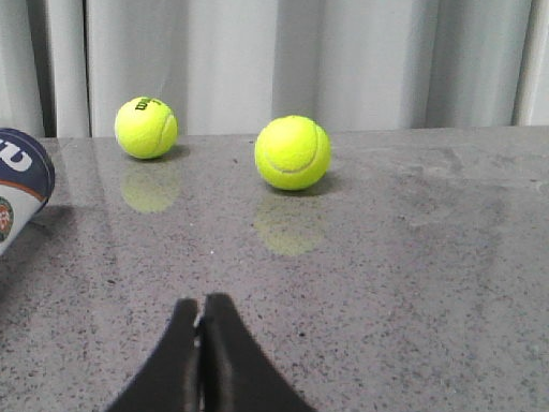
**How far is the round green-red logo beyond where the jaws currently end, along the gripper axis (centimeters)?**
Approximately 21.4 cm

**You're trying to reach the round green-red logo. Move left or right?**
Left

